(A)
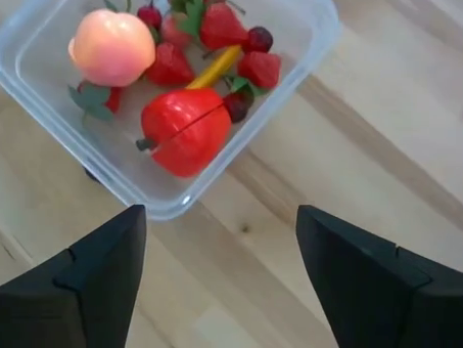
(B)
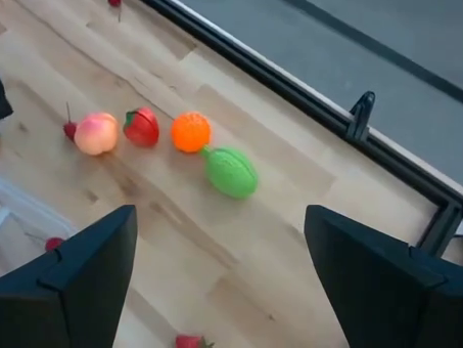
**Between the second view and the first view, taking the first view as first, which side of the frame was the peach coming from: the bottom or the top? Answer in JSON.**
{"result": "the top"}

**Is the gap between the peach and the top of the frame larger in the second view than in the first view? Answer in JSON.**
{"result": "yes"}

